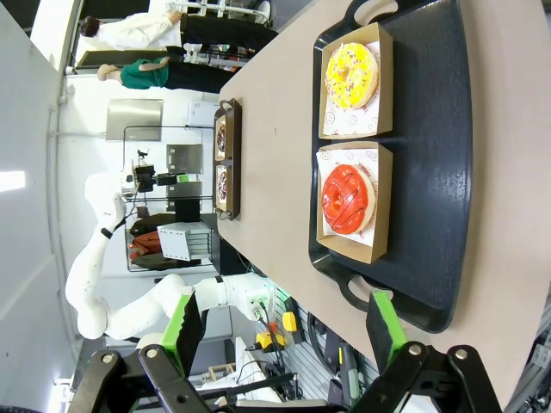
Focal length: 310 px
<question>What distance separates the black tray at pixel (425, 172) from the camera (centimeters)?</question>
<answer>31.7</answer>
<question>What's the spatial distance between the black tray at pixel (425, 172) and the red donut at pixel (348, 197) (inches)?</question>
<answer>4.4</answer>
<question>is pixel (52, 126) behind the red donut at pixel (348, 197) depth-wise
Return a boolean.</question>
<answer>True</answer>
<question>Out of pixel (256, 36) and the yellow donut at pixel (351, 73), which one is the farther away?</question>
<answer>pixel (256, 36)</answer>
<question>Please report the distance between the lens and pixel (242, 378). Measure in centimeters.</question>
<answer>116.6</answer>
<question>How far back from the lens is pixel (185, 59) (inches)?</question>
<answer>117.9</answer>
